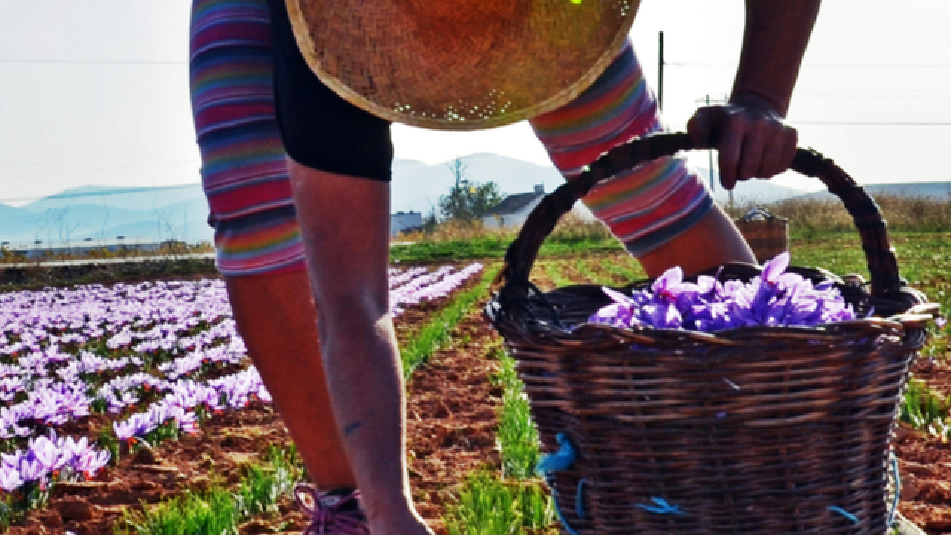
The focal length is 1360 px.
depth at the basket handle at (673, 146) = 4.6 feet
